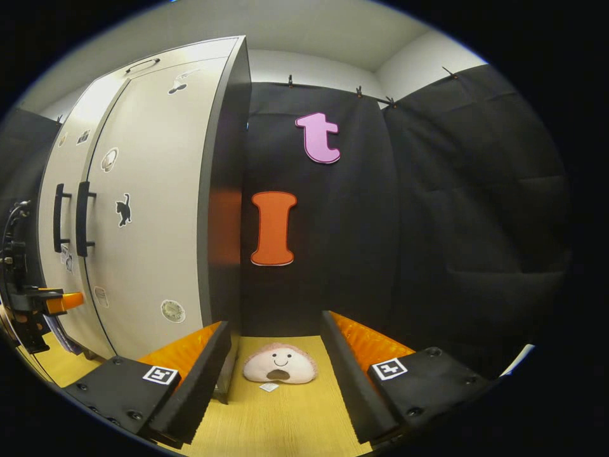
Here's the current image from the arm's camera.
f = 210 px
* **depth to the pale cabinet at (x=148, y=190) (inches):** 9.5
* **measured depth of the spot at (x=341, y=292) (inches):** 33.0
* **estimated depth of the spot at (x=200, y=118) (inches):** 10.2
